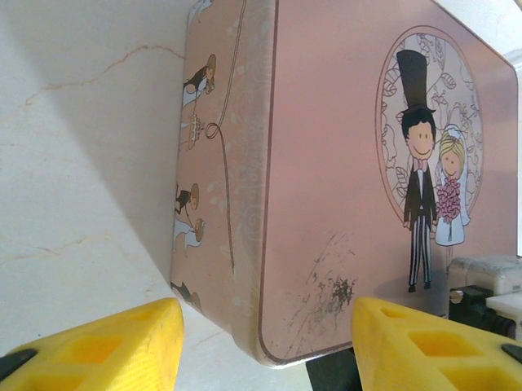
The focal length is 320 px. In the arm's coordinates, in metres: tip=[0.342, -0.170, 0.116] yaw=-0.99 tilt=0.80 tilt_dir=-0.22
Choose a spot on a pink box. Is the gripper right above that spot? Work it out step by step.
Pink box: at (342, 163)
Where the gripper would land: (159, 268)
Gap right in the picture ≈ 0.047 m
Gap up in the picture ≈ 0.049 m
Picture right, in the arm's axes = (cos(yaw), sin(yaw)) = (cos(-0.99), sin(-0.99)) = (0.549, -0.836)
Picture up, in the arm's axes = (-sin(yaw), cos(yaw)) = (0.836, 0.549)
Move = gap right × picture right + gap up × picture up = 0.047 × (0.549, -0.836) + 0.049 × (0.836, 0.549) = (0.067, -0.012) m
Target = tip + move = (0.342, -0.170) + (0.067, -0.012) = (0.409, -0.182) m
Distance to move = √(0.067² + (-0.012)²) = 0.068 m
Lined up (within 0.02 m)? 0.068 ≥ 0.02, so no
